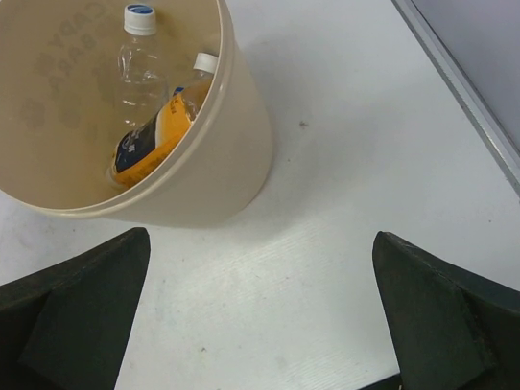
### Rotate the picture 90 degrees clockwise: which edge, bottom or top, is the beige bin at column 42, row 131 now closer to?
A) bottom
B) top
B

### If I poke the beige bin at column 42, row 131 on its right side, will it slide toward the centre of the photo?
A) no
B) yes
A

### In a right-to-left scan of the image, is the blue label at column 136, row 9 met before or after the midpoint?
A) after
B) before
A

